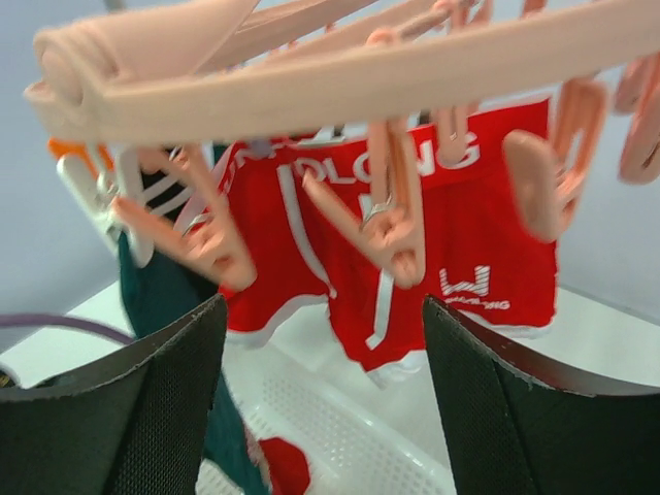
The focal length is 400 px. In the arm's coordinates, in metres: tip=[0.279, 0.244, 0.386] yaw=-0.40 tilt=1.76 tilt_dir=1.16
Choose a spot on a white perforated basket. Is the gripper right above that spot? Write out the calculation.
White perforated basket: at (358, 456)
Going straight down, the gripper lands at: (322, 304)
Error right in the picture ≈ 0.004 m
Error up in the picture ≈ 0.088 m (as if seen from straight overhead; perspective puts the point's pixel below the landing spot)
Picture right, in the arm's axes = (cos(yaw), sin(yaw)) = (cos(-0.40), sin(-0.40)) = (0.921, -0.389)
Picture up, in the arm's axes = (-sin(yaw), cos(yaw)) = (0.389, 0.921)
Move = error right · picture right + error up · picture up = 0.004 · (0.921, -0.389) + 0.088 · (0.389, 0.921) = (0.038, 0.079) m
New position = tip + move = (0.279, 0.244) + (0.038, 0.079) = (0.317, 0.323) m
Distance to move = √(0.038² + 0.079²) = 0.088 m
Lined up (within 0.02 m)? 0.088 ≥ 0.02, so no
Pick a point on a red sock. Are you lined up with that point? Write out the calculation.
Red sock: at (287, 461)
Going straight down, the gripper lands at: (322, 304)
Error right in the picture ≈ -0.078 m
Error up in the picture ≈ 0.103 m (as if seen from straight overhead; perspective puts the point's pixel below the landing spot)
Picture right, in the arm's axes = (cos(yaw), sin(yaw)) = (cos(-0.40), sin(-0.40)) = (0.921, -0.389)
Picture up, in the arm's axes = (-sin(yaw), cos(yaw)) = (0.389, 0.921)
Move = error right · picture right + error up · picture up = -0.078 · (0.921, -0.389) + 0.103 · (0.389, 0.921) = (-0.032, 0.125) m
New position = tip + move = (0.279, 0.244) + (-0.032, 0.125) = (0.247, 0.369) m
Distance to move = √((-0.032)² + 0.125²) = 0.129 m
Lined up (within 0.02 m)? 0.129 ≥ 0.02, so no
